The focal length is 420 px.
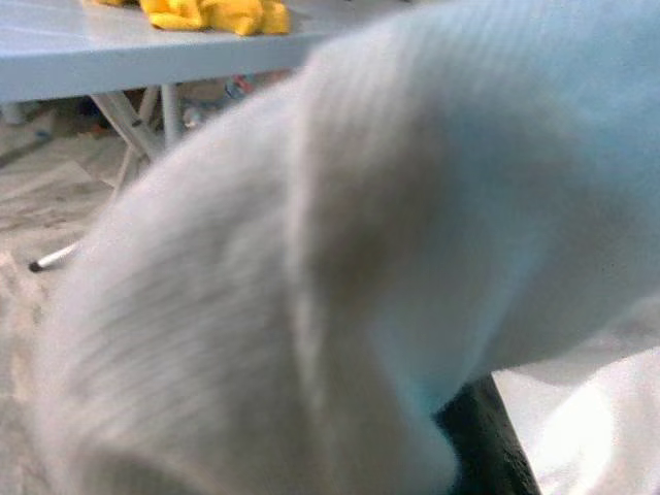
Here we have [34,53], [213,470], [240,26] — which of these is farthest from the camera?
[240,26]

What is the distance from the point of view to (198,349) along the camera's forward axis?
0.057 meters

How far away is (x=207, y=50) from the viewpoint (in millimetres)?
496

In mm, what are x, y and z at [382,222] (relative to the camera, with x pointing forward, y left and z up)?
(57, -6, 3)

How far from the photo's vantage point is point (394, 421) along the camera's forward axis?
0.056 m

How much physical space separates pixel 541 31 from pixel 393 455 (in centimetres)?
6.5

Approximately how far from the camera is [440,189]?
5.8 centimetres

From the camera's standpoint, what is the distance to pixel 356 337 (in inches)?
2.21

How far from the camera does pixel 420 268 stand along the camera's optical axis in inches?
2.31

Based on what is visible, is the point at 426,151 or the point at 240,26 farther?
the point at 240,26

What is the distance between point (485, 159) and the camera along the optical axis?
61 mm

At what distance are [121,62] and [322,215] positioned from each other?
0.485m

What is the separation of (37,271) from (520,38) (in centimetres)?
129.8

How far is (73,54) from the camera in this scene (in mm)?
410

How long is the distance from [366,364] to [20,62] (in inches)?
18.98

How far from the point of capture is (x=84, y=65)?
42.0cm

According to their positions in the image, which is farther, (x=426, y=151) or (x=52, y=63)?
(x=52, y=63)

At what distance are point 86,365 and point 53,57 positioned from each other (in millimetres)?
462

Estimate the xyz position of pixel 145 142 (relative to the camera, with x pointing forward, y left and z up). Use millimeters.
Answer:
(733, 334, 184)

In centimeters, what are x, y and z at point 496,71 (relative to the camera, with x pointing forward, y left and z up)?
(6.1, -2.4, 2.6)

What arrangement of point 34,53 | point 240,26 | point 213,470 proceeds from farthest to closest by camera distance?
point 240,26
point 34,53
point 213,470

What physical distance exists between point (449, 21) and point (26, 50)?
0.477m
